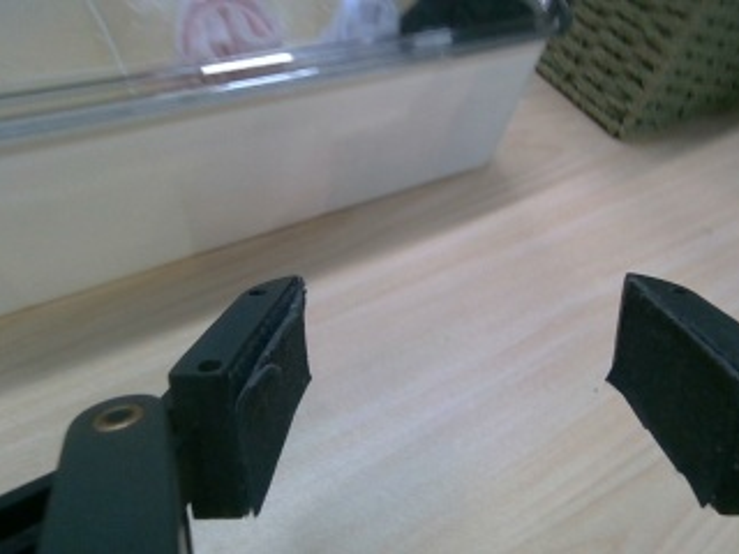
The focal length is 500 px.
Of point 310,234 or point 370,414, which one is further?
point 310,234

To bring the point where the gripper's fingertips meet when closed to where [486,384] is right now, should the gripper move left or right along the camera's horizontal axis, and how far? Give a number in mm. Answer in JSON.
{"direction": "right", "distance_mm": 25}

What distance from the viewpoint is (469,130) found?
9.09 inches

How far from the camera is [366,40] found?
183mm

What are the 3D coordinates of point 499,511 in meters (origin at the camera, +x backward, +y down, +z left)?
(-0.161, 0.077, -0.043)

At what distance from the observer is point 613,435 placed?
7.12 inches

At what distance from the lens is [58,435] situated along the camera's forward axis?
6.38 inches

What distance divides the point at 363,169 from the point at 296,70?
0.060 m

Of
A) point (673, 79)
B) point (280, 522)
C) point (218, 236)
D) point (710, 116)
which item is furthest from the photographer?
point (710, 116)

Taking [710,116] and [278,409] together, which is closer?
[278,409]

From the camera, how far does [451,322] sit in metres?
0.203

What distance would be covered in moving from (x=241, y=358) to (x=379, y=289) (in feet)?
0.453

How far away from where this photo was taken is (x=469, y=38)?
192 mm

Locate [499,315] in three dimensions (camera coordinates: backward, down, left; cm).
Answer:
(-20.8, 1.6, -5.6)

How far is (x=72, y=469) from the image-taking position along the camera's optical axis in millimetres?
60

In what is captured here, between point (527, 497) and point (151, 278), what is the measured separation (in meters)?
0.159

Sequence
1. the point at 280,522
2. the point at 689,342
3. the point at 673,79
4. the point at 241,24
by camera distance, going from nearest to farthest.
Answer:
the point at 689,342 → the point at 280,522 → the point at 241,24 → the point at 673,79

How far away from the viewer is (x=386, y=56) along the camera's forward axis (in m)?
0.177

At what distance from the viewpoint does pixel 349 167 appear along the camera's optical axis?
0.210 meters

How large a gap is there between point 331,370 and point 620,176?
20.8cm

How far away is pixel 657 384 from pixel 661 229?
21.0 centimetres

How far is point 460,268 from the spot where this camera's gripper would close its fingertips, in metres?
0.111

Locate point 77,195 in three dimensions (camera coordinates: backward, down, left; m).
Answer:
(-0.159, -0.025, 0.087)

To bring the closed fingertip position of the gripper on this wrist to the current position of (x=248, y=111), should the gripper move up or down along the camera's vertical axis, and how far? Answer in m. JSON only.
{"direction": "up", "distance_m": 0.060}

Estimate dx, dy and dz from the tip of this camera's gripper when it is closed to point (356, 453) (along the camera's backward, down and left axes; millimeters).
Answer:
(-54, 51, 24)

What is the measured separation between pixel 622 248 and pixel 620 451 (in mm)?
109
